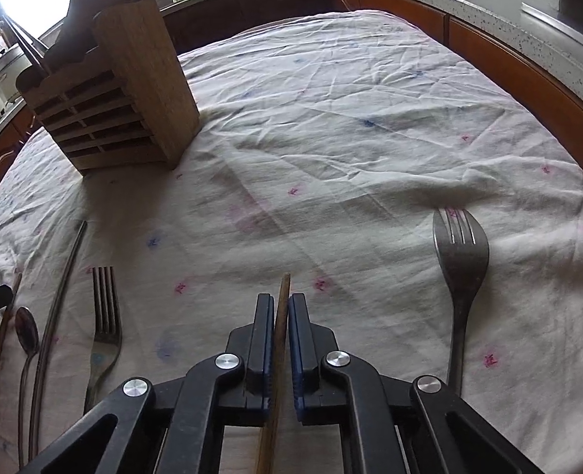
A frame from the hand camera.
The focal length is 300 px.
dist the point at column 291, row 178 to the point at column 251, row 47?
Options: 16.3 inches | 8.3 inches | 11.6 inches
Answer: 11.6 inches
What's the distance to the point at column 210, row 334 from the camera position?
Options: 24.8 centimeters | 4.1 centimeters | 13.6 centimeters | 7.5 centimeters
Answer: 13.6 centimeters
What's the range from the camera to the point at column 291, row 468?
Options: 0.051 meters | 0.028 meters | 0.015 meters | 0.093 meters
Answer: 0.093 meters
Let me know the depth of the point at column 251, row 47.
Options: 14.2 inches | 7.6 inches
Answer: 14.2 inches
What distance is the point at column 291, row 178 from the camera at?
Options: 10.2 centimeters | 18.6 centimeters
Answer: 18.6 centimeters
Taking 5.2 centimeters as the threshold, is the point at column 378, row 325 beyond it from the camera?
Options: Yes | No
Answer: Yes
